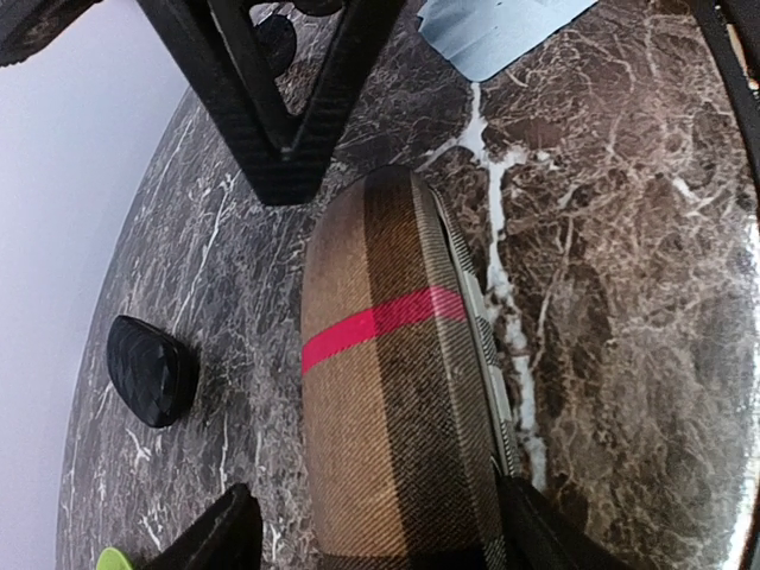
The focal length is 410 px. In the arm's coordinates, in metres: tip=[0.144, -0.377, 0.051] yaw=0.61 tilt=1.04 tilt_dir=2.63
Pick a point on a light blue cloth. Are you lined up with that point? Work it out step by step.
Light blue cloth: at (481, 36)
Where the gripper would land if it went straight down: (379, 502)
Gap right in the image ≈ 0.047 m
Gap up in the image ≈ 0.211 m
Image right, in the arm's axes = (cos(yaw), sin(yaw)) = (cos(0.61), sin(0.61)) = (0.820, 0.573)
Image up, in the arm's axes = (-sin(yaw), cos(yaw)) = (-0.573, 0.820)
Move = gap right × image right + gap up × image up = 0.047 × (0.820, 0.573) + 0.211 × (-0.573, 0.820) = (-0.082, 0.200) m
New position = tip + move = (0.144, -0.377) + (-0.082, 0.200) = (0.062, -0.177) m
Length of the move = √((-0.082)² + 0.200²) = 0.216 m
Lined up (within 0.02 m)? 0.216 ≥ 0.02, so no
